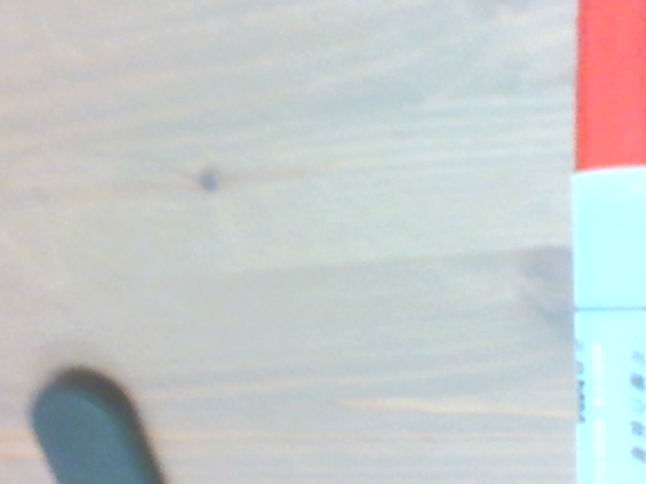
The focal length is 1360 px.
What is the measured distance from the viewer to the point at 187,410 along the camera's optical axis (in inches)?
18.10

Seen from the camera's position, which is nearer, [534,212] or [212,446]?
[534,212]

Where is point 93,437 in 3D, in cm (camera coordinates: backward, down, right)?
(-46.7, 6.7, -7.8)

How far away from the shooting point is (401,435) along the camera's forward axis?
43.2cm

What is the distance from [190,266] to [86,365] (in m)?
0.062

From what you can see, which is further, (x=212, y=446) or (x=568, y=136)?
(x=212, y=446)

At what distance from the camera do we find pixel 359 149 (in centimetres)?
39.3

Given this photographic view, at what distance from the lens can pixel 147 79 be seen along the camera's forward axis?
40.8 centimetres

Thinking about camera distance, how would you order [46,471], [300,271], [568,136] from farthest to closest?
[46,471]
[300,271]
[568,136]

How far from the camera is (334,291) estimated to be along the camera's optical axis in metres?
0.417

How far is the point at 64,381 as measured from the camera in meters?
0.469

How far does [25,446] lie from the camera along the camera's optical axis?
49.4cm

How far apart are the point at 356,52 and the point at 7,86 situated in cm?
11.7

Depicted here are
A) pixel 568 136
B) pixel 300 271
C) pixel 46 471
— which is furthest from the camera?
pixel 46 471

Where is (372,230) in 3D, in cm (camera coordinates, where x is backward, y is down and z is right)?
(-40.3, -0.3, 1.5)

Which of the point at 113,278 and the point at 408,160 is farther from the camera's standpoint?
the point at 113,278

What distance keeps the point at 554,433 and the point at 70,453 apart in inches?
6.72

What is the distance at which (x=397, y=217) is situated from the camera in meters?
0.398

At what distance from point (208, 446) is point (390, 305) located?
9.3 cm

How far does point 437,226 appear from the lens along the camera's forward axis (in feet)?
1.295

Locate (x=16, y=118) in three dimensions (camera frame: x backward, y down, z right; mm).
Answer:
(-431, -39, -96)
